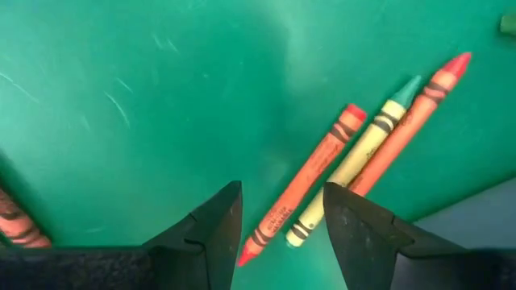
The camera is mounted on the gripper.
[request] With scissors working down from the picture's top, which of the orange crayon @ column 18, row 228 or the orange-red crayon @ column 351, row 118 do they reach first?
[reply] the orange-red crayon
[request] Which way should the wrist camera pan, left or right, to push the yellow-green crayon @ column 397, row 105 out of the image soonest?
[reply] left
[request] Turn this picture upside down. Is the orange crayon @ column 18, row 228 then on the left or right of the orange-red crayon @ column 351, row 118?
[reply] right
